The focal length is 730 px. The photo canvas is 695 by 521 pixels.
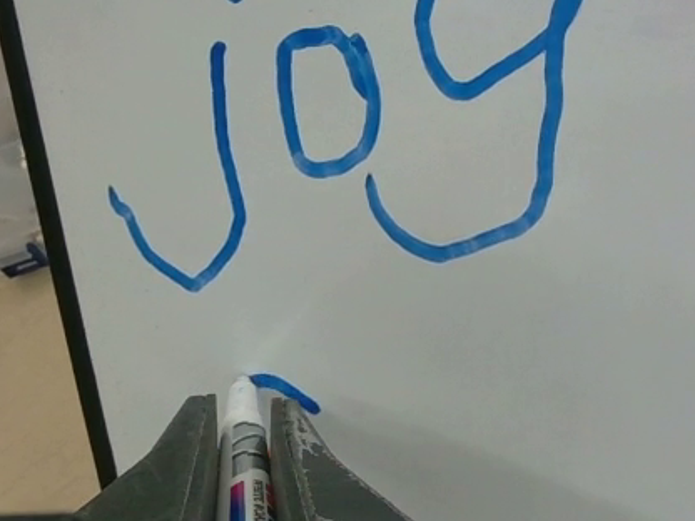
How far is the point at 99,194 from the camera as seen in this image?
6.71 inches

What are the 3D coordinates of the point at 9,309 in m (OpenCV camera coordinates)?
(-0.194, 0.028, 0.396)

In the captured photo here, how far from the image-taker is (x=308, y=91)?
0.531 ft

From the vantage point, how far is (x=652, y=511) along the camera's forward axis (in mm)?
182

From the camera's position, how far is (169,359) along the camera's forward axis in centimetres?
18.1

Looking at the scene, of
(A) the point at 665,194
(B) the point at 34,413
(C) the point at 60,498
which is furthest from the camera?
(B) the point at 34,413

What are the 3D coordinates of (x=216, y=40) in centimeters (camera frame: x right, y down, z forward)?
(-2.9, -4.8, 16.0)

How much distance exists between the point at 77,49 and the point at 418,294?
97mm

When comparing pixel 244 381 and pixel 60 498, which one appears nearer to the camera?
pixel 244 381

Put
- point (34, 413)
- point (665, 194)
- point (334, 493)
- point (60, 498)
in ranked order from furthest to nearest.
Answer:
point (34, 413) → point (60, 498) → point (665, 194) → point (334, 493)

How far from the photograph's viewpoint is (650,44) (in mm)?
156

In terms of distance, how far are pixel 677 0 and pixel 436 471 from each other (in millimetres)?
116

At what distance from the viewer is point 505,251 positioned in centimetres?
16.8

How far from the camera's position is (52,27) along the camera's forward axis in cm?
16.2

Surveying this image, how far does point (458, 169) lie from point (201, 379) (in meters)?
0.08

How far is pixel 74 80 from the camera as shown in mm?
164

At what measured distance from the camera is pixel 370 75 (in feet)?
0.53

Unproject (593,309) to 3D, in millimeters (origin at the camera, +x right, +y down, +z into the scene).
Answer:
(55, 11, 170)

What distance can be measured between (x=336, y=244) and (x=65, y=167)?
6.8cm

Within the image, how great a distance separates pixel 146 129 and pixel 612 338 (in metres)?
0.12

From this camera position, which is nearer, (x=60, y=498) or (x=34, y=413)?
(x=60, y=498)

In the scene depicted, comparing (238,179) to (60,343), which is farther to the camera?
(60,343)

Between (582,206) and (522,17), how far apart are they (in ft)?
0.14
